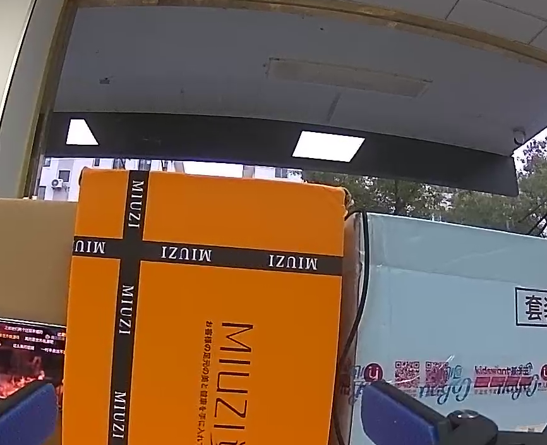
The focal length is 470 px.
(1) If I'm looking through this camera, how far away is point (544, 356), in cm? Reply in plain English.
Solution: Along the camera's viewing axis, point (544, 356) is 40 cm out.
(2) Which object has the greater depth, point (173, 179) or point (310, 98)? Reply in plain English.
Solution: Between point (173, 179) and point (310, 98), the more distant from the lens is point (310, 98).
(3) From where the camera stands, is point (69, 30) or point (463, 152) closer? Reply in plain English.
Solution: For point (69, 30) versus point (463, 152), closer to the camera is point (69, 30).
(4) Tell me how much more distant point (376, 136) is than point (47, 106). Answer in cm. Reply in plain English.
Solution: The front-to-back separation from point (47, 106) back to point (376, 136) is 189 cm.
